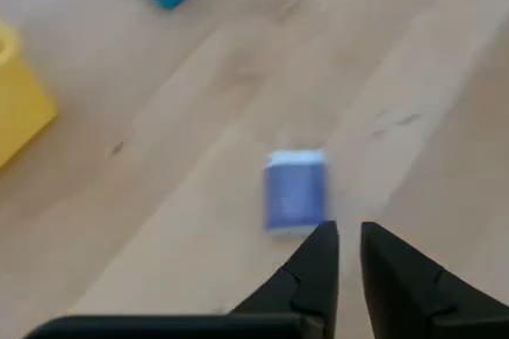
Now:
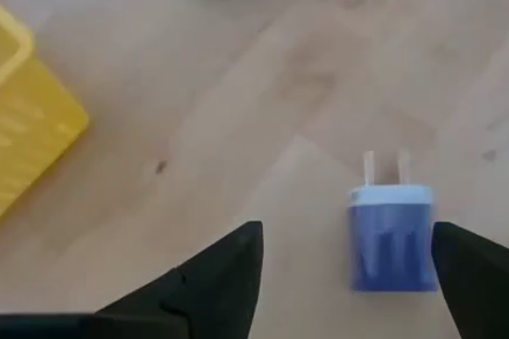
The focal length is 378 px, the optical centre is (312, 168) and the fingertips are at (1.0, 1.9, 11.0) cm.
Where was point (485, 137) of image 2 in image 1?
[373, 121]
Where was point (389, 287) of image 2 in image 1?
[294, 223]
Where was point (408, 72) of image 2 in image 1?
[318, 73]
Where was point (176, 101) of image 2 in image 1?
[131, 96]
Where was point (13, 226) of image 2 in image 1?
out of view
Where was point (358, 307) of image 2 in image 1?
[270, 242]
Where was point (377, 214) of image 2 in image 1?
[287, 172]
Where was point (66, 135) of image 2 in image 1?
[37, 122]
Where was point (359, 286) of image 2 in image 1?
[272, 224]
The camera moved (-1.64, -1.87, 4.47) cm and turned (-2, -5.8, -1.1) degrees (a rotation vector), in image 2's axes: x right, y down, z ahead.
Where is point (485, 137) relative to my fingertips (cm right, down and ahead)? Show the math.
In image 1: (373, 121)
Lens distortion: small
With the camera's turn undone = (373, 121) rotated by (2, 5.8, 1.1) degrees = (415, 108)
Parallax in x = 415 − 485 = -70 px
Pixels from centre = 415 − 312 = 103 px
Depth = (focal length × move right − pixels from centre × move ahead) / parallax = (378 × (-1.64) − 103 × 4.47) / (-70) = (-619.92 − 460.41) / (-70) = -1080.33 / (-70) = 15.4 cm
Right of the camera = (x − centre x) × depth / focal length = (485 − 312) × 15.4 / 378 = 7.0 cm
Down from the camera = (y − centre y) × depth / focal length = (137 − 168) × 15.4 / 378 = -1.3 cm
From the fingertips = (right, down, depth) − fingertips = (7.0, -1.3, 15.4) − (1.0, 1.9, 11.0) = (6.0, -3.2, 4.4) cm
Between the fingers? no
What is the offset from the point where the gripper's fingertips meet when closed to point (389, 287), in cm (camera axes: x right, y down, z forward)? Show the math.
In image 1: (294, 223)
Lens distortion: small
With the camera's turn undone = (294, 223) rotated by (2, 5.8, 1.1) degrees = (331, 210)
Parallax in y = 210 − 287 = -77 px
Pixels from centre = 210 − 168 = 42 px
Depth = (focal length × move down − pixels from centre × move ahead) / parallax = (378 × (-1.87) − 42 × 4.47) / (-77) = (-706.86 − 187.74) / (-77) = -894.6 / (-77) = 11.6 cm
Right of the camera = (x − centre x) × depth / focal length = (389 − 312) × 11.6 / 378 = 2.4 cm
Down from the camera = (y − centre y) × depth / focal length = (287 − 168) × 11.6 / 378 = 3.7 cm
From the fingertips = (right, down, depth) − fingertips = (2.4, 3.7, 11.6) − (1.0, 1.9, 11.0) = (1.4, 1.8, 0.6) cm
Between the fingers? no
